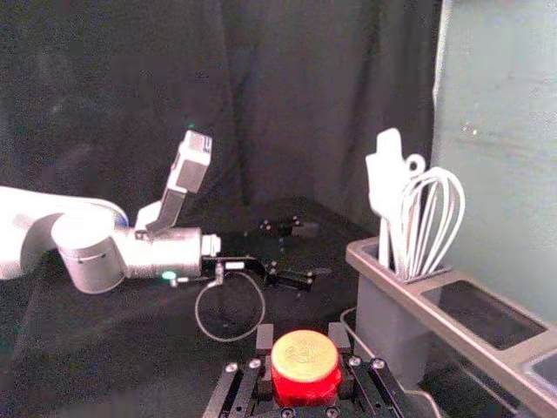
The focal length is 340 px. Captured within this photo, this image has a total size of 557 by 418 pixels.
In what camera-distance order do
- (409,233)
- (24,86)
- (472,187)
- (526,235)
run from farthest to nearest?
1. (472,187)
2. (526,235)
3. (24,86)
4. (409,233)

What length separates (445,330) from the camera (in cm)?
21.8

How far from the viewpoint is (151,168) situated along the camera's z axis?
77.4 cm

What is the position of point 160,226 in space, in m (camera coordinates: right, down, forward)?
(-0.122, 0.018, 0.356)

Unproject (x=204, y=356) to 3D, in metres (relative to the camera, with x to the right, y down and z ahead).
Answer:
(-0.087, 0.172, 0.400)

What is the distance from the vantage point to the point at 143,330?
1.459 feet

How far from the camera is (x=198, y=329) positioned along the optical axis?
441mm

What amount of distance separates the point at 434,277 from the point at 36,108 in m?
0.761

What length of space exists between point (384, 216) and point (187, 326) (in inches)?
11.93

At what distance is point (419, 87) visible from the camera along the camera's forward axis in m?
0.814

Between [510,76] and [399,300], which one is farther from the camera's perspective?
[510,76]

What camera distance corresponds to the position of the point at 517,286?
29.48 inches

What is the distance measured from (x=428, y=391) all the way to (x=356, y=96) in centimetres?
66.4

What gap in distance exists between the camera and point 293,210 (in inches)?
33.15

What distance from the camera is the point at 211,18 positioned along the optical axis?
69.1 centimetres

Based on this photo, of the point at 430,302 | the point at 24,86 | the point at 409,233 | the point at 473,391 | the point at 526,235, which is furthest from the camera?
the point at 526,235

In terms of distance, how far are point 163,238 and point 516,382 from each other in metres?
0.323

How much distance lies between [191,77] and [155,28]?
0.111 m

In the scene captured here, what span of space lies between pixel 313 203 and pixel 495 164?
41.5 centimetres

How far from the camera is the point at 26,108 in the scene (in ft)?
2.174

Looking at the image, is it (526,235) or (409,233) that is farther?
(526,235)

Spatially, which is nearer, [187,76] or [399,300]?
[399,300]

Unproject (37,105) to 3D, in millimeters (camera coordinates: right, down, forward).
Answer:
(-471, -204, 666)
